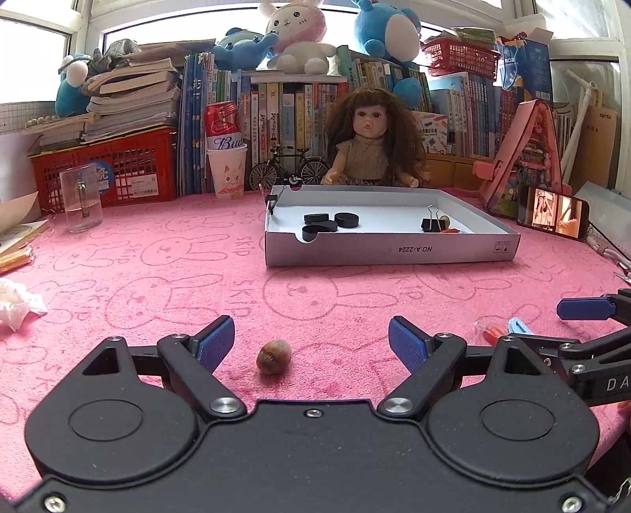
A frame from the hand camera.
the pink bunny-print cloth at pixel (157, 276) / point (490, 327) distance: 298 mm.
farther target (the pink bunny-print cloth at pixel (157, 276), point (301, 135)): Point (301, 135).
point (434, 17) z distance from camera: 645 mm.
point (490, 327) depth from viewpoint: 190 mm.
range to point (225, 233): 371 mm.
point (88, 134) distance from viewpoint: 444 mm.
